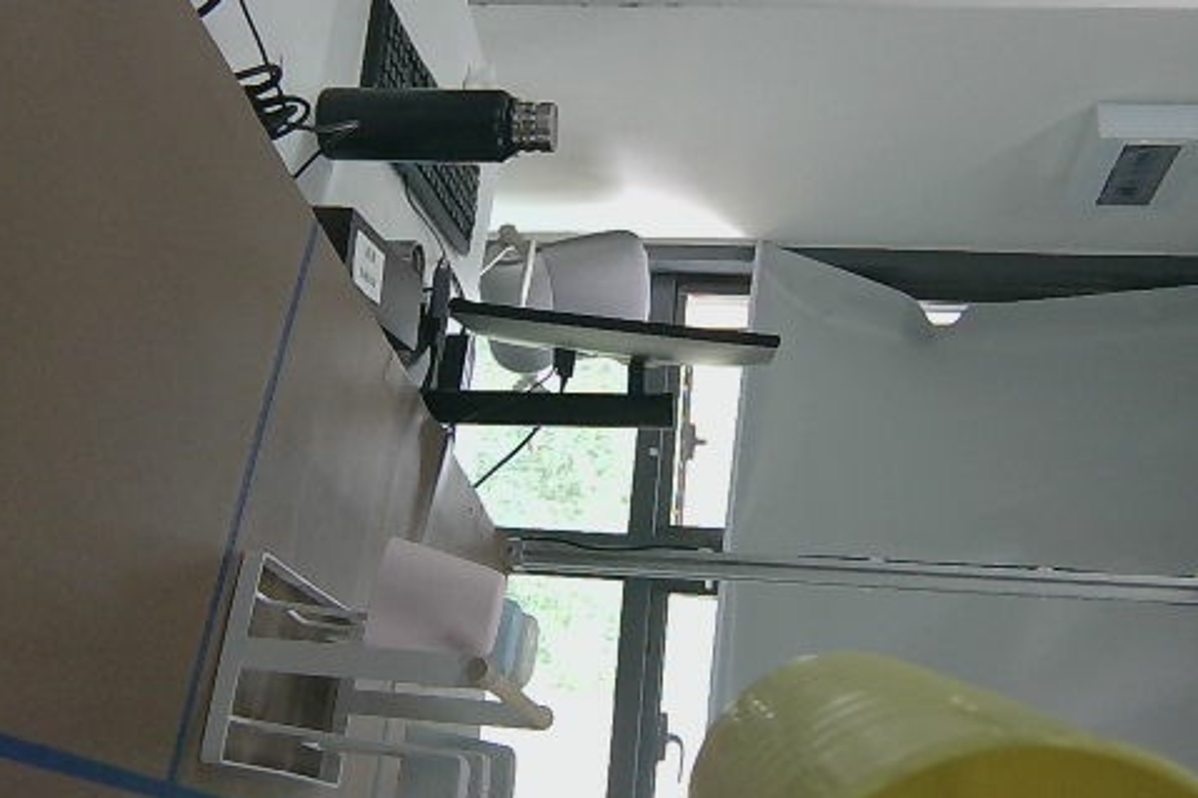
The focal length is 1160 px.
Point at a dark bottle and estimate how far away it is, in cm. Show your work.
Pixel: (403, 126)
Edge pixels: (436, 88), (436, 161)
Span in the image = 161 − 88 = 73 px
Real span ≈ 6.8 cm
Depth = focal length × real span / span in the image = 1160 × 6.8 / 73 = 108.1 cm
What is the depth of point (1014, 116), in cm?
259.3
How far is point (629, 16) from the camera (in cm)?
240.0
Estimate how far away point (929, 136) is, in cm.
268.4
